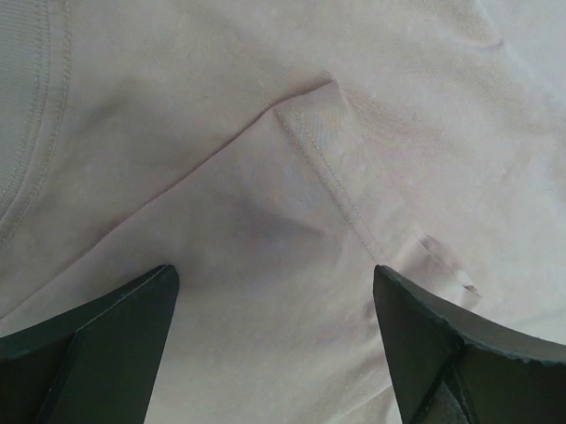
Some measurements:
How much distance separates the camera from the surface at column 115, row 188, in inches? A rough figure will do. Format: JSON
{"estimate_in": 5}
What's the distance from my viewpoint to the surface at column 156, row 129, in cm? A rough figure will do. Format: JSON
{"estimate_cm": 13}
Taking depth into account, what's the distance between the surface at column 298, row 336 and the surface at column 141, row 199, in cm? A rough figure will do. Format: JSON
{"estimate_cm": 10}
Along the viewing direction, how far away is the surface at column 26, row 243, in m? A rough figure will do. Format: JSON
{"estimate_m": 0.13}
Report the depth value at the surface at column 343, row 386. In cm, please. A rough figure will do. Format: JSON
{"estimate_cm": 20}
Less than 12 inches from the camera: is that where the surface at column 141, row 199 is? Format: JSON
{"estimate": true}
